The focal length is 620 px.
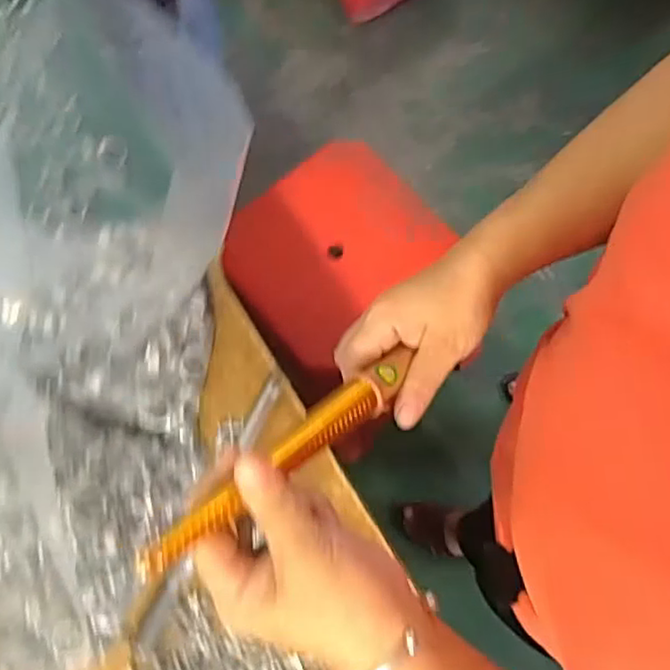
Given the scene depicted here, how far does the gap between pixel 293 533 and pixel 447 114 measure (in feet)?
4.419

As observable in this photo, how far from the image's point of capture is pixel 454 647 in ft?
0.924

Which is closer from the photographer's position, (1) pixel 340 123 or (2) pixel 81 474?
(2) pixel 81 474

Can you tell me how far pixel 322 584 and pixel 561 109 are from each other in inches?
55.36

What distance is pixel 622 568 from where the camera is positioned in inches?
7.05

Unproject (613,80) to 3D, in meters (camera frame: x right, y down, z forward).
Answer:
(0.619, -0.566, 1.377)

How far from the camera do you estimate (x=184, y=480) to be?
52.6 centimetres

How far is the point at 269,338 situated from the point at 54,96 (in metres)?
0.373

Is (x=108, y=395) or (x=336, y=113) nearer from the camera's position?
(x=108, y=395)

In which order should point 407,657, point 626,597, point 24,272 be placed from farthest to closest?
point 24,272
point 407,657
point 626,597

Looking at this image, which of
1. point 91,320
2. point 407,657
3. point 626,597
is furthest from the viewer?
point 91,320

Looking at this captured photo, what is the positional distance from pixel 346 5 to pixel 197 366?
1229 millimetres

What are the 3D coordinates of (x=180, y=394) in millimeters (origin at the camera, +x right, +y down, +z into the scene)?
(-133, 51, 536)

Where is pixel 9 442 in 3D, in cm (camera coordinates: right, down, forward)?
(-23.9, 7.9, 45.4)

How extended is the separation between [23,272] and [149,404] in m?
0.214

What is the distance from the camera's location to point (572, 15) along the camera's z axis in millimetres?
1402

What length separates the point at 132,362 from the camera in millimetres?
512

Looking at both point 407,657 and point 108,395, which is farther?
point 108,395

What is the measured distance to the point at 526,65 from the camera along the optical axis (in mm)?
1435

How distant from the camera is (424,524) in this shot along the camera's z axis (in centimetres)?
120.1

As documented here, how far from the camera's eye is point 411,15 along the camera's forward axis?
147.1 centimetres

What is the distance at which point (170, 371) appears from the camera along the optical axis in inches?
20.98

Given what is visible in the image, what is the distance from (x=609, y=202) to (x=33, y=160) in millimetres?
551
